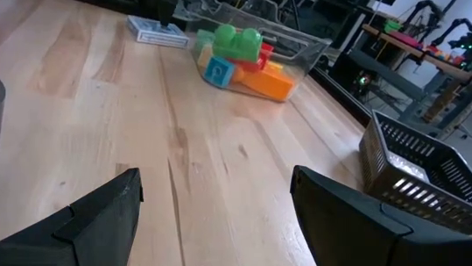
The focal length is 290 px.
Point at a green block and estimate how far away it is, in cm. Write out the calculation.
Location: (236, 45)
Edges: (214, 39), (260, 46)
Size in the image = sqrt((260 - 214)**2 + (46 - 39)**2) = 47 px
True size ~ 6.3 cm
Depth = focal length * true size / size in the image = 290 * 6.3 / 47 = 38.9 cm
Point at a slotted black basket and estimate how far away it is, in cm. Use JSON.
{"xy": [439, 199], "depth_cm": 26.0}
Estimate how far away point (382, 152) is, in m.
0.30
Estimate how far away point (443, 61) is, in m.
2.58
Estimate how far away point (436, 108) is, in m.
2.96
